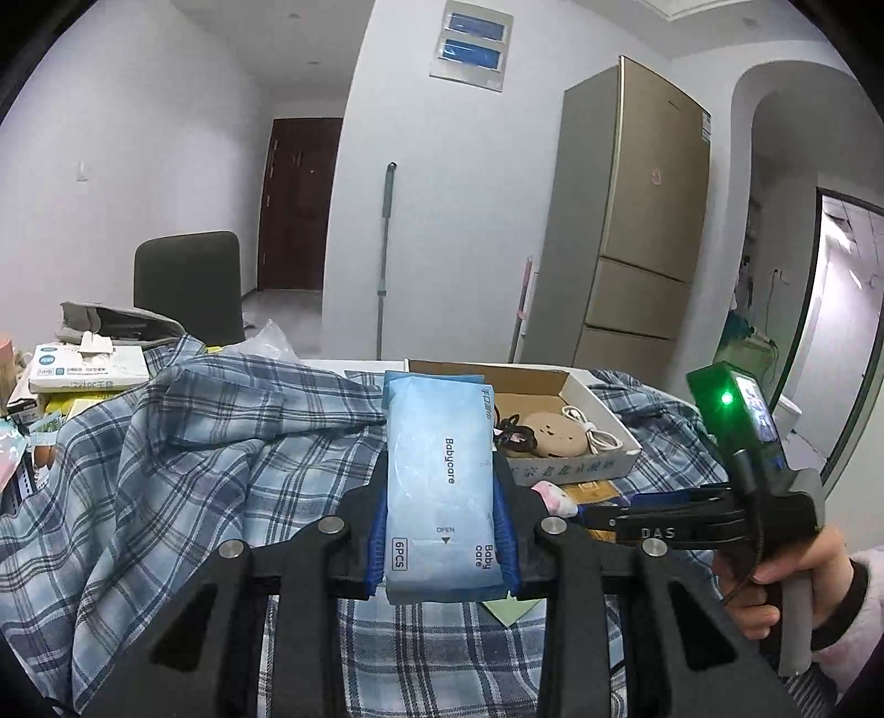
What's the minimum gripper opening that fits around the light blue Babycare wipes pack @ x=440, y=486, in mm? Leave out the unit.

32

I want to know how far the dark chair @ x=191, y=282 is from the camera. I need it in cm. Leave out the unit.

74.8

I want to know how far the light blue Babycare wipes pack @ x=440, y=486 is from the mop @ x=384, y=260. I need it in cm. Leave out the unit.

136.5

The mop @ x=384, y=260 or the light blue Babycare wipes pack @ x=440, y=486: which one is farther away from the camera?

mop

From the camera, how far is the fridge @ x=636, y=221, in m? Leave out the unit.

0.952

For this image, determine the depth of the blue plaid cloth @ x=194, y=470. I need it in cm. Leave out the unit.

21.6

